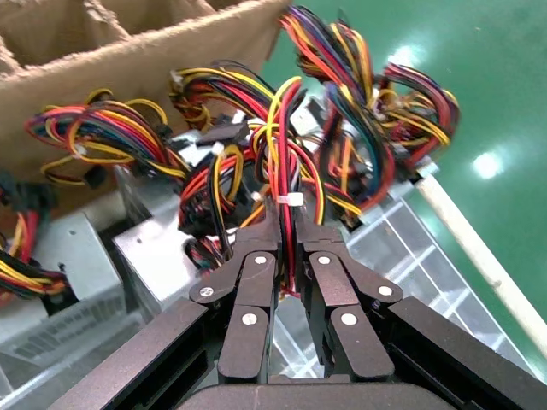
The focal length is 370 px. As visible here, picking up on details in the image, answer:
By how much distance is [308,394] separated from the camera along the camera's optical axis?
0.064 metres

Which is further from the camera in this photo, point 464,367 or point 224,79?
point 224,79

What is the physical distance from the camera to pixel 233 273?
0.110 metres

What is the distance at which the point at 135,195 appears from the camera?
296 mm

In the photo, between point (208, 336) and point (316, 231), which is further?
point (316, 231)

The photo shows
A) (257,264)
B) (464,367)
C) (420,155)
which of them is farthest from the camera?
(420,155)

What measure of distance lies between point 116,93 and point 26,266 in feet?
0.560

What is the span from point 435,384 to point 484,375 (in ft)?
0.046

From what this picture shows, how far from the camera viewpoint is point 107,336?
0.353 metres

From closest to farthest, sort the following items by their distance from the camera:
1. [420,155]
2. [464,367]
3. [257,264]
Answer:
[464,367]
[257,264]
[420,155]

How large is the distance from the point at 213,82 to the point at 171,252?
0.153 metres

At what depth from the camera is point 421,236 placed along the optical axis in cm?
51.2

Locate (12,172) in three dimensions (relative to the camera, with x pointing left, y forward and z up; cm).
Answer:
(21.8, 30.1, 2.8)

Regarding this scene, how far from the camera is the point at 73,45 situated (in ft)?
1.224

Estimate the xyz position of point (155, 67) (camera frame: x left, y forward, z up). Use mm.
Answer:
(105, 330, 123)

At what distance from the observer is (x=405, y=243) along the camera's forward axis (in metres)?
0.535

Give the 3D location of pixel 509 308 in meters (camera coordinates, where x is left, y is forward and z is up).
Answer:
(-0.311, 0.496, -0.137)

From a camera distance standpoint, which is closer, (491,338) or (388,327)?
(388,327)

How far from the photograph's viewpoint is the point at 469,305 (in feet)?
1.626

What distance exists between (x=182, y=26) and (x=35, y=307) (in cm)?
25.5

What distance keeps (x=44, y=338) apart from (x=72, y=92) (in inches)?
7.42

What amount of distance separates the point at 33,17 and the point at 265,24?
219 mm

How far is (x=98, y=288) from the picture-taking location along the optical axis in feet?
0.821
